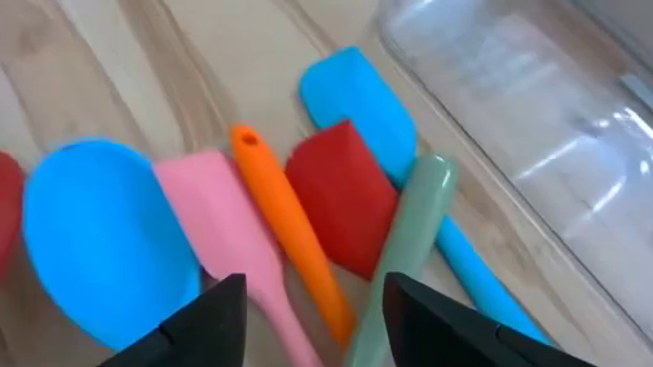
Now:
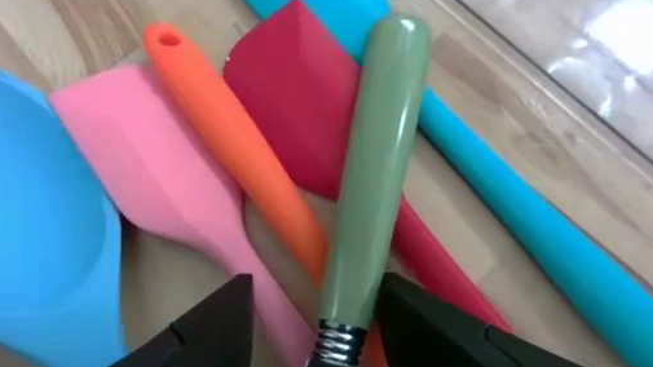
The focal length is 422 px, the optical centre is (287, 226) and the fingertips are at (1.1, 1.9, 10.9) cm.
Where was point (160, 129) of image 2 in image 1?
[236, 204]
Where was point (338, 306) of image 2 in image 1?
[357, 361]
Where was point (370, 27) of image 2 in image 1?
[412, 161]
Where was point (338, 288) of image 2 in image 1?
[359, 347]
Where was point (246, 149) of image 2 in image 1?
[295, 228]
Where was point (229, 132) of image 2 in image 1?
[286, 216]
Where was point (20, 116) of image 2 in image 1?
[141, 182]
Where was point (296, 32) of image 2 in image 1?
[345, 147]
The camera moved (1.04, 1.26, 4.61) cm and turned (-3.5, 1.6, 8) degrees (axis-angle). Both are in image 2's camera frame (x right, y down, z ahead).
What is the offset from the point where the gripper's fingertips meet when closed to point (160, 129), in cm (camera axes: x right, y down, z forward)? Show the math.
Same point in image 1: (236, 204)
Lens distortion: small
Without the rotation = (236, 204) rotated by (3.5, -1.6, -8) degrees = (219, 186)
Parallax in x = 219 - 160 = 59 px
Pixels from centre = 219 - 287 = -68 px
Depth = (focal length * move right - pixels from centre * move ahead) / parallax = (422 * 1.04 - (-68) * 4.61) / 59 = (438.88 - (-313.48)) / 59 = 752.36 / 59 = 12.8 cm
Right of the camera = (x - centre x) * depth / focal length = (160 - 287) * 12.8 / 422 = -3.9 cm
Down from the camera = (y - centre y) * depth / focal length = (129 - 226) * 12.8 / 422 = -2.9 cm
Offset = (right, down, depth) - fingertips = (-3.9, -2.9, 12.8) - (1.1, 1.9, 10.9) = (-5.0, -4.8, 1.9) cm
Would closing now pinch that exact spot? no
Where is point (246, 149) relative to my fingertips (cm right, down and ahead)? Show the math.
Same point in image 1: (295, 228)
Lens distortion: small
Without the rotation = (295, 228) rotated by (3.5, -1.6, -8) degrees = (282, 202)
Parallax in y = 202 - 149 = 53 px
Pixels from centre = 202 - 226 = -24 px
Depth = (focal length * move down - pixels from centre * move ahead) / parallax = (422 * 1.26 - (-24) * 4.61) / 53 = (531.72 - (-110.64)) / 53 = 642.36 / 53 = 12.1 cm
Right of the camera = (x - centre x) * depth / focal length = (246 - 287) * 12.1 / 422 = -1.2 cm
Down from the camera = (y - centre y) * depth / focal length = (149 - 226) * 12.1 / 422 = -2.2 cm
Offset = (right, down, depth) - fingertips = (-1.2, -2.2, 12.1) - (1.1, 1.9, 10.9) = (-2.3, -4.1, 1.2) cm
Would closing now pinch that exact spot? no
